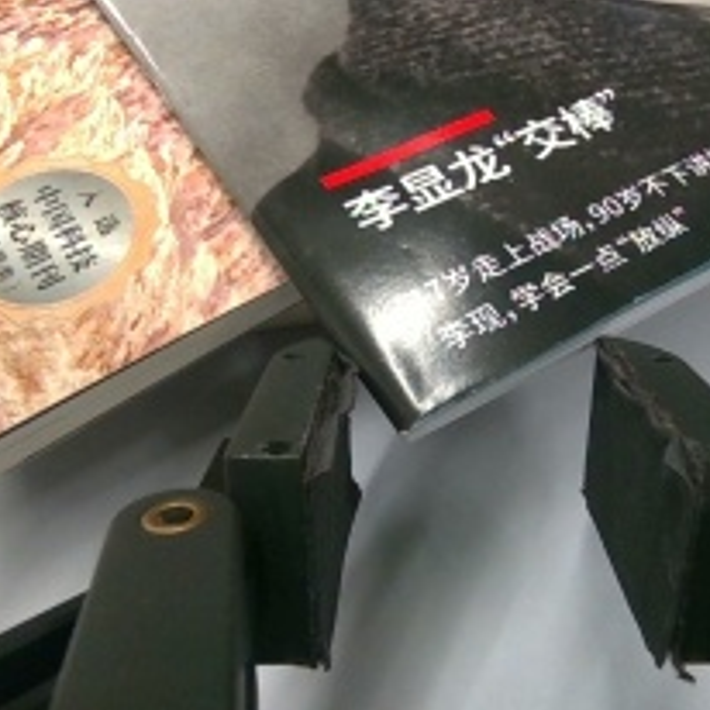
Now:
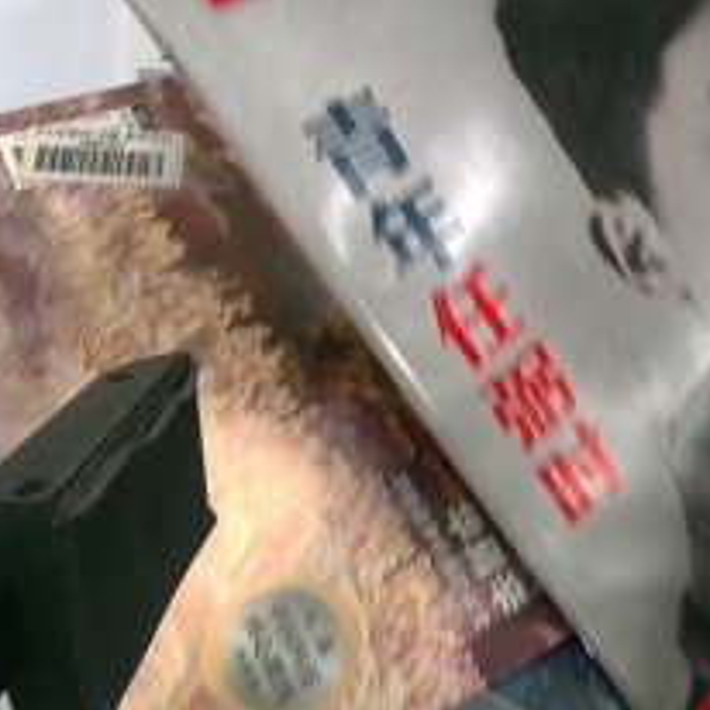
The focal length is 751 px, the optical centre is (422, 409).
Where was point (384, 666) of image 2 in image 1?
[188, 243]
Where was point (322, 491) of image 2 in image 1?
[118, 73]
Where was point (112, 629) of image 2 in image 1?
on the gripper
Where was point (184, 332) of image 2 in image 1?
out of view
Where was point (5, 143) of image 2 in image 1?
out of view
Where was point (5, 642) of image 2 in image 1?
on the gripper
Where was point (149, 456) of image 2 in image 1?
on the gripper
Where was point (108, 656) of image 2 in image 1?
on the gripper
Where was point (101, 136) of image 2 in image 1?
out of view
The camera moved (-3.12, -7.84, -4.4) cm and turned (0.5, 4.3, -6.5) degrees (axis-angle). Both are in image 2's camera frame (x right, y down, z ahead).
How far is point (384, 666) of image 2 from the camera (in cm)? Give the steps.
In image 1: (188, 243)
Lens distortion: small
Without the rotation = (188, 243) rotated by (-0.5, -4.3, 6.5) degrees = (146, 216)
Shift in y = 216 - 666 = -450 px
Pixels from centre = 216 - 409 = -193 px
Depth = (focal length × move down - pixels from centre × move ahead) / shift = (751 × (-7.84) - (-193) × (-4.4)) / (-450) = (-5887.84 - 849.2) / (-450) = -6737.04 / (-450) = 15.0 cm
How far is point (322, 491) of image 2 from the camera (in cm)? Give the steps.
In image 1: (118, 73)
Lens distortion: small
Without the rotation = (118, 73) rotated by (-0.5, -4.3, 6.5) degrees = (93, 34)
Shift in y = 34 - 491 = -457 px
Pixels from centre = 34 - 409 = -375 px
Depth = (focal length × move down - pixels from centre × move ahead) / shift = (751 × (-7.84) - (-375) × (-4.4)) / (-457) = (-5887.84 - 1650) / (-457) = -7537.84 / (-457) = 16.5 cm
